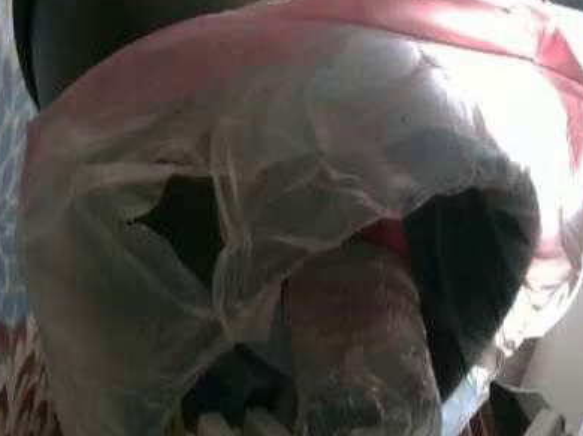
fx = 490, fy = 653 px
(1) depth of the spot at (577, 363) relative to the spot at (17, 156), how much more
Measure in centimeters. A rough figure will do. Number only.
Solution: 190
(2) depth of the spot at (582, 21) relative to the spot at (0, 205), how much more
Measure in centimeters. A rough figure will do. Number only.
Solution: 178
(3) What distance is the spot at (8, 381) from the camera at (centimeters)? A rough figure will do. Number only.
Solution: 83
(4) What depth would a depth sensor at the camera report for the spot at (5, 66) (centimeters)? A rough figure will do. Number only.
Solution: 75
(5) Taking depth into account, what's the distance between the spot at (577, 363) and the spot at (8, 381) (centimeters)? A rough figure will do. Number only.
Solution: 291
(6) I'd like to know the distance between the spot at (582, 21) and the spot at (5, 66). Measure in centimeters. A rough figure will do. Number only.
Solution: 281
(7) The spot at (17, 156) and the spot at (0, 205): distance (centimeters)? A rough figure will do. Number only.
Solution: 6
